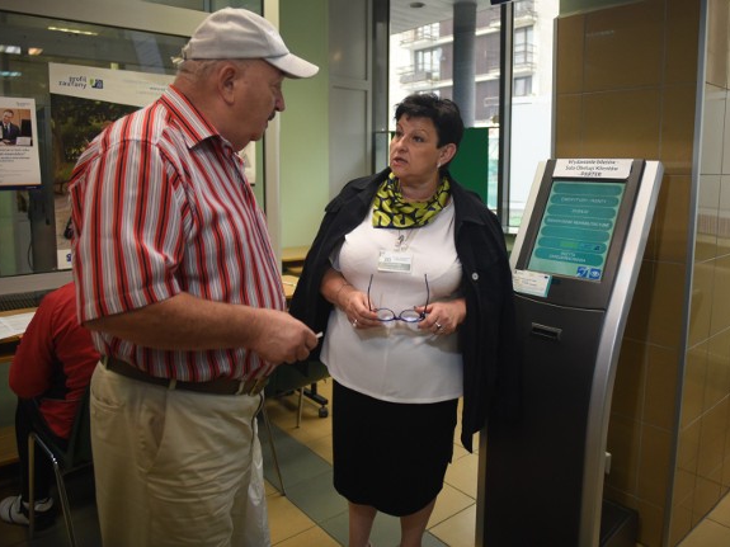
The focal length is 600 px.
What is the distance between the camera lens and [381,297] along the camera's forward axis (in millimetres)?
1683

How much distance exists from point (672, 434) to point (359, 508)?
1.10 m

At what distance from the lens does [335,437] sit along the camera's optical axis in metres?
1.86

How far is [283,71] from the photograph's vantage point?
1.19m

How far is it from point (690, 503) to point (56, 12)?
133 inches

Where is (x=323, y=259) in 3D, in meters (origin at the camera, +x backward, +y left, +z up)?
(-1.76, 0.12, 0.04)

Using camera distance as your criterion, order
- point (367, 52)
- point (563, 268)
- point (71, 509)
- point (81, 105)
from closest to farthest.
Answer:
point (563, 268), point (71, 509), point (81, 105), point (367, 52)

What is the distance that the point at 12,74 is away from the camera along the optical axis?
2651 mm

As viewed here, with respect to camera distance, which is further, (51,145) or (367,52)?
(367,52)

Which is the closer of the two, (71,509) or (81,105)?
(71,509)

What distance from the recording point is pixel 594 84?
2.11 metres

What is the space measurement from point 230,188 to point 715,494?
2431 millimetres

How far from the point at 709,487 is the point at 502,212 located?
8.47 ft

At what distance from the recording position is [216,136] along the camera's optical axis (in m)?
1.13

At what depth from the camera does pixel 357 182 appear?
6.10ft

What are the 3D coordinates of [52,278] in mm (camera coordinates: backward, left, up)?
(-2891, 1539, -25)

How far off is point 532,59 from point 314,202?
6.59 feet

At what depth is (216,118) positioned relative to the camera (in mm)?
1150

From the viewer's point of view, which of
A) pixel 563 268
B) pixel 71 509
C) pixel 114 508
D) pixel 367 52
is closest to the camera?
pixel 114 508

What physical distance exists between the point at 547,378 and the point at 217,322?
1.20 metres

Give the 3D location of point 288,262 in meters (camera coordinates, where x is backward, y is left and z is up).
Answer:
(-4.34, 0.56, 0.08)

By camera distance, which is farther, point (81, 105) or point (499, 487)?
point (81, 105)

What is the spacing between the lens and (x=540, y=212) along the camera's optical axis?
6.61ft
